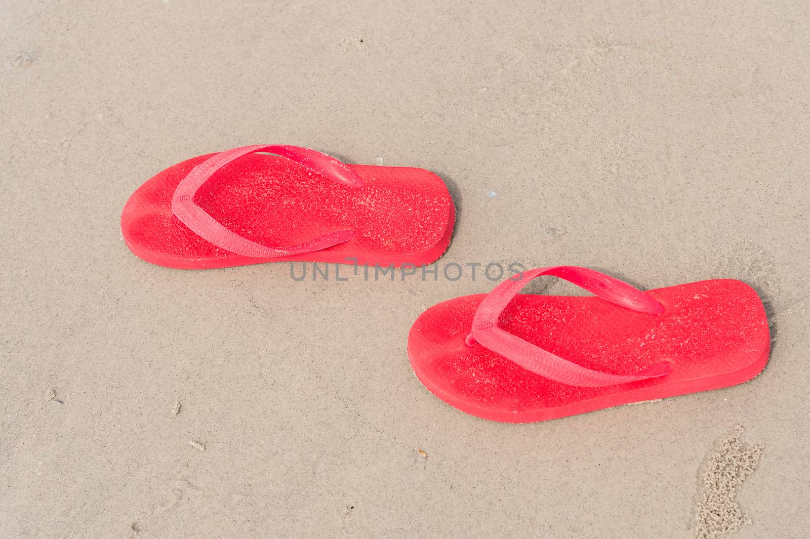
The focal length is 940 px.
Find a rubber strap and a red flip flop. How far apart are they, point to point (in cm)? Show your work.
Rubber strap: pixel (546, 358), depth ≈ 66.4 cm
Red flip flop: pixel (587, 344), depth ≈ 70.8 cm
Difference in the image plane ≈ 3.8 cm
Depth difference = 70.8 - 66.4 = 4.4 cm
Total distance = √(difference in the image plane² + depth difference²) = √(3.8² + 4.4²) = 5.8 cm
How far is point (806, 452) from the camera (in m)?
0.69
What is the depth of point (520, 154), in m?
0.82
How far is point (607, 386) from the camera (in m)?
0.68
